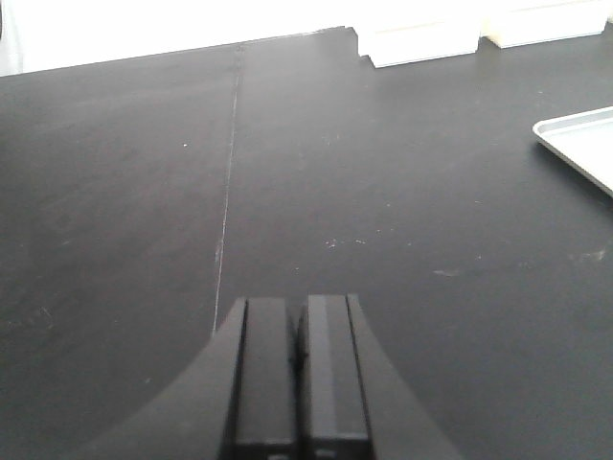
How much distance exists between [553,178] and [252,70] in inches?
16.62

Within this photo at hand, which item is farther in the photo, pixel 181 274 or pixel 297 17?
pixel 297 17

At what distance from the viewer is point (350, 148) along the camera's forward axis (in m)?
0.45

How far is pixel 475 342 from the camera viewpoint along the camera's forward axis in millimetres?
256

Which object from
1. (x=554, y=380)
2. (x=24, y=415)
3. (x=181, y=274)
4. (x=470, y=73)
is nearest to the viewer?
(x=554, y=380)

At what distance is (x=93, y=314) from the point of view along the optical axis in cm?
30.9

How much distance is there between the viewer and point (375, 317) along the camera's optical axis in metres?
0.28

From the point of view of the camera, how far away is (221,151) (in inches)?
18.64

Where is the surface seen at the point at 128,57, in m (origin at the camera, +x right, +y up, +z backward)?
(-0.272, 0.248, -0.776)

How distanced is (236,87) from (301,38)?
190 millimetres

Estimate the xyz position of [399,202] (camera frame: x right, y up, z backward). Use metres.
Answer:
(0.081, 0.005, -0.366)

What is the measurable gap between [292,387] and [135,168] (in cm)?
42.0

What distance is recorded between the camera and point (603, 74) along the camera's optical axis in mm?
501

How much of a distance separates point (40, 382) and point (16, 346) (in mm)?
39

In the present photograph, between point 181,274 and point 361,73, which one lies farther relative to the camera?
point 361,73

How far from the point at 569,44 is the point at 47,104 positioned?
67.6 cm

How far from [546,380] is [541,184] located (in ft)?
0.58

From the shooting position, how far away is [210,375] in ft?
0.27

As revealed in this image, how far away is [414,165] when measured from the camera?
1.335ft

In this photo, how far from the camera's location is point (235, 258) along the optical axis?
338mm

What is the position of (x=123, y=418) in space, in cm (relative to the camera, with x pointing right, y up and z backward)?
(-8.9, -10.8, -24.6)

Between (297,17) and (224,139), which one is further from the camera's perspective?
(297,17)

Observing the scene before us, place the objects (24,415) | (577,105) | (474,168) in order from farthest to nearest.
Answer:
1. (577,105)
2. (474,168)
3. (24,415)
